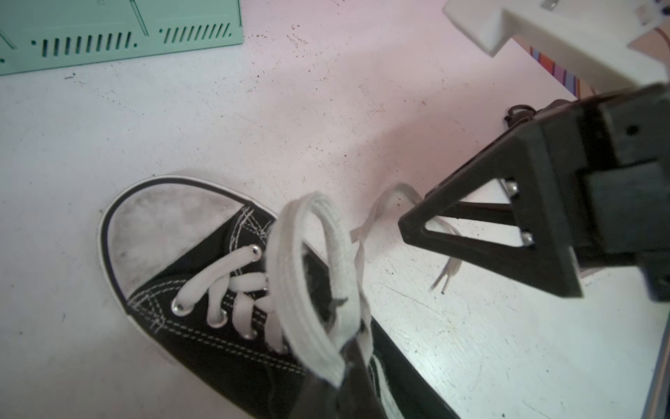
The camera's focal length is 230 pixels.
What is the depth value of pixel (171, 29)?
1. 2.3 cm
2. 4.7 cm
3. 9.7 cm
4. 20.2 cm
4
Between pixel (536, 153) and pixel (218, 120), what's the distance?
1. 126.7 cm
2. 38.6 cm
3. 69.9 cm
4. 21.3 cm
4
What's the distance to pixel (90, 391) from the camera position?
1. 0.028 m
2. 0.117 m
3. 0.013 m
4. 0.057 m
2
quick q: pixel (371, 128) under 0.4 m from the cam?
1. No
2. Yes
2
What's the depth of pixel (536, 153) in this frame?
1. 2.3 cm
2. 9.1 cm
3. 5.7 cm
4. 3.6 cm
2
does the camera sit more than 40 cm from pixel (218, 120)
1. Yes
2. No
2
